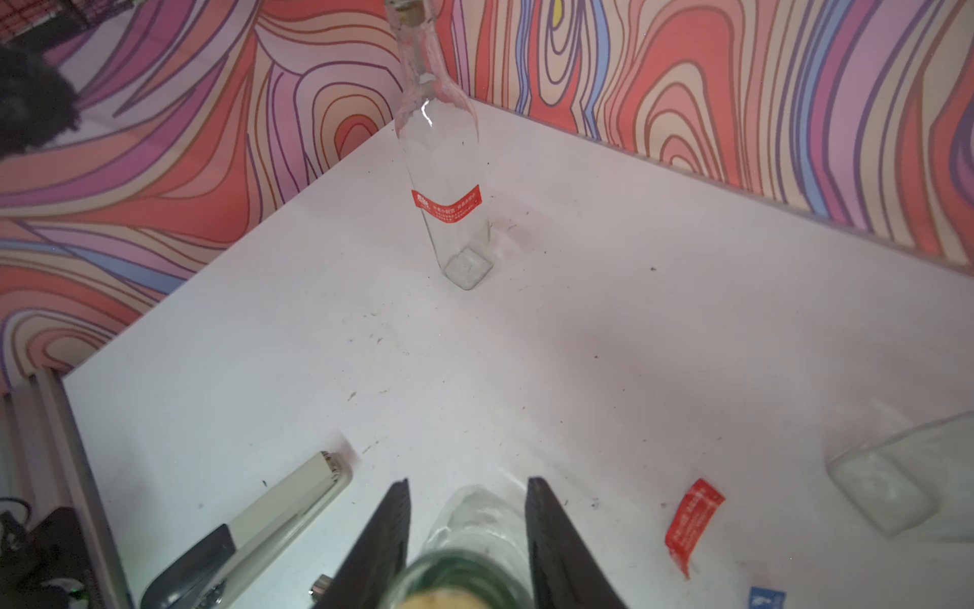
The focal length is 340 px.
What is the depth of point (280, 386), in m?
0.386
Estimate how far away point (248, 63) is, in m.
0.472
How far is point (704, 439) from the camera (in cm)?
30.1
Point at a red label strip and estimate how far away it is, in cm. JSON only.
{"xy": [693, 514], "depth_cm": 27.3}
